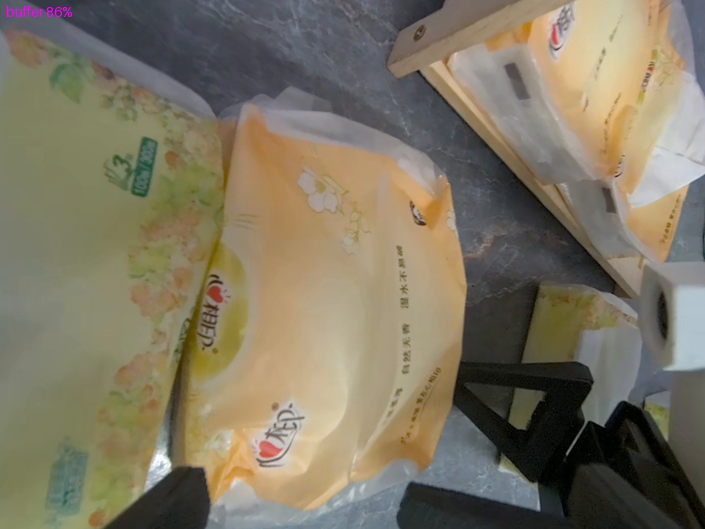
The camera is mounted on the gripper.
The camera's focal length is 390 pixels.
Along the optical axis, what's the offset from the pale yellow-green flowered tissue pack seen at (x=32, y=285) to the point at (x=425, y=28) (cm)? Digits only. 7.2
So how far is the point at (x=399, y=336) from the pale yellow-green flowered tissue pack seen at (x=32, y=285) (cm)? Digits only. 10.3
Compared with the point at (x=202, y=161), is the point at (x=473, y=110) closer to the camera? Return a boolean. false
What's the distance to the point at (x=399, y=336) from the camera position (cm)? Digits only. 13.9
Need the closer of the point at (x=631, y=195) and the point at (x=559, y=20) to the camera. point at (x=559, y=20)
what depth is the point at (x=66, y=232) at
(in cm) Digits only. 10.2
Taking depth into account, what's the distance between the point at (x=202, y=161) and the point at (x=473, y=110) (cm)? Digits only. 13.5
